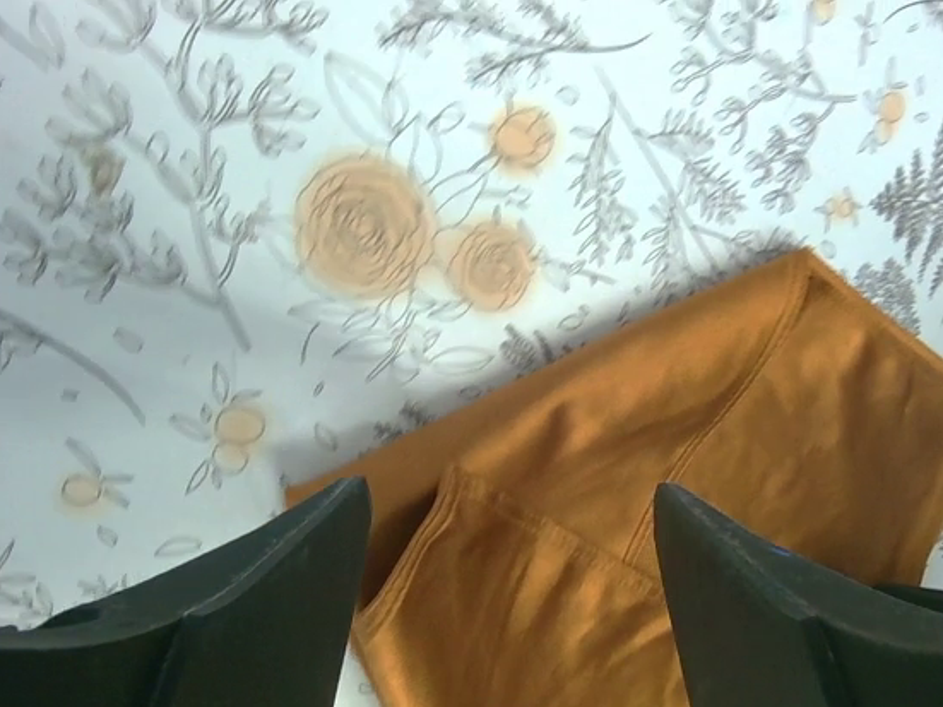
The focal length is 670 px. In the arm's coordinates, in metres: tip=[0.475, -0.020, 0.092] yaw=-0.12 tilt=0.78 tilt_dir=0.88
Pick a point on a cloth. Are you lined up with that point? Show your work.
Cloth: at (515, 649)
Going straight down, the gripper lands at: (419, 434)
Gap right in the picture ≈ 0.035 m
Gap up in the picture ≈ -0.085 m
Picture right, in the arm's axes = (cos(yaw), sin(yaw)) = (cos(-0.12), sin(-0.12)) = (0.993, -0.120)
Picture up, in the arm's axes = (-sin(yaw), cos(yaw)) = (0.120, 0.993)
Move = gap right × picture right + gap up × picture up = 0.035 × (0.993, -0.120) + (-0.085) × (0.120, 0.993) = (0.025, -0.089) m
Target = tip + move = (0.475, -0.020) + (0.025, -0.089) = (0.500, -0.109) m
Length of the move = √(0.025² + (-0.089)²) = 0.092 m
Lined up (within 0.02 m)? 0.092 ≥ 0.02, so no
